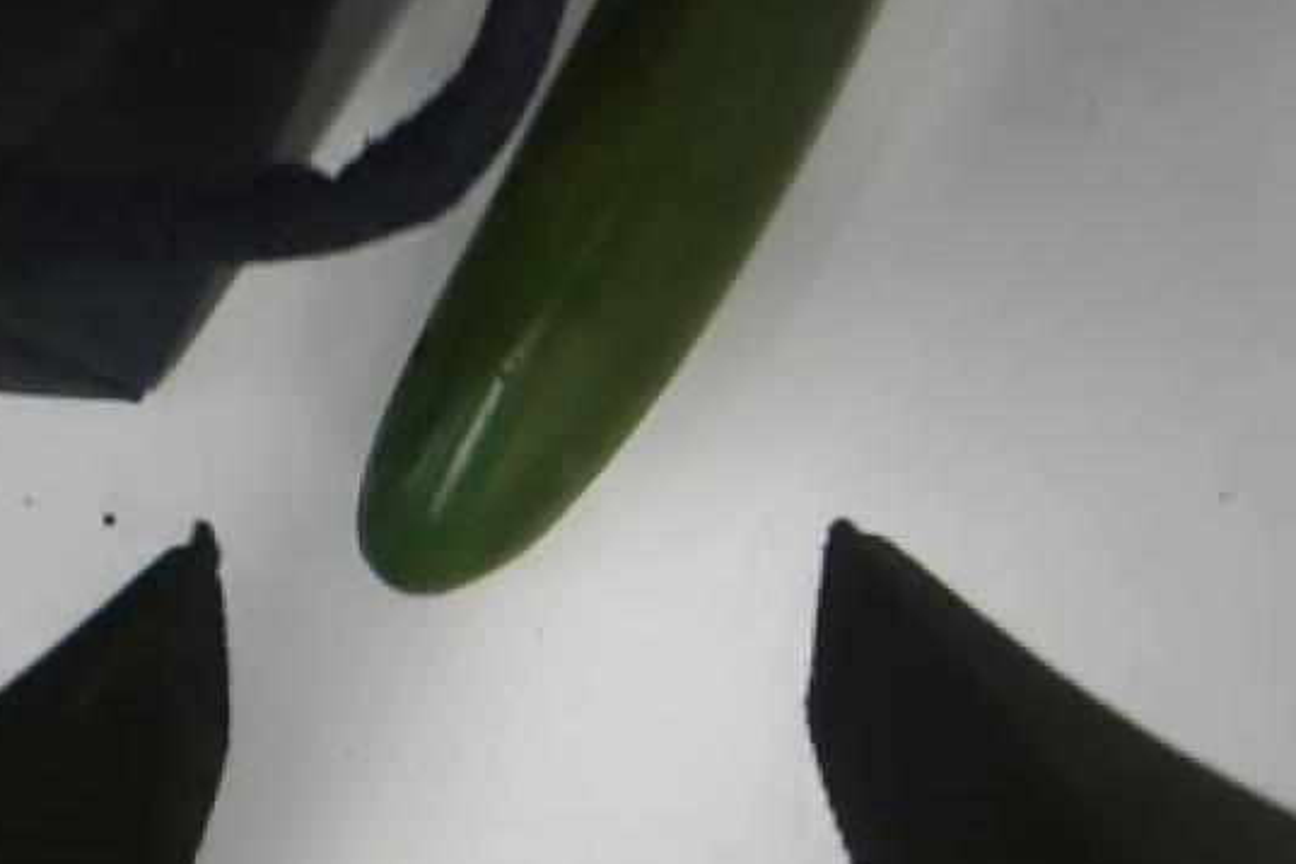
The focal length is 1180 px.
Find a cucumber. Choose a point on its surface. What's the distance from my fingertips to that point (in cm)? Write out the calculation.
Where the fingertips would meet: at (518, 618), depth ≈ 12.1 cm
Cucumber: at (703, 76), depth ≈ 21.0 cm
Ahead = object depth − fingertip depth = 21.0 − 12.1 = 8.9 cm
Right of the fingertips ≈ 3.2 cm
Down from the fingertips ≈ -7.8 cm
Total distance = √(ahead² + right² + down²) = √(8.9² + 3.2² + (-7.8)²) = 12.3 cm
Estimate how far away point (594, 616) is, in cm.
25.6
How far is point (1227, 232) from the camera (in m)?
0.217
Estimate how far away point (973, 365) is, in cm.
23.1
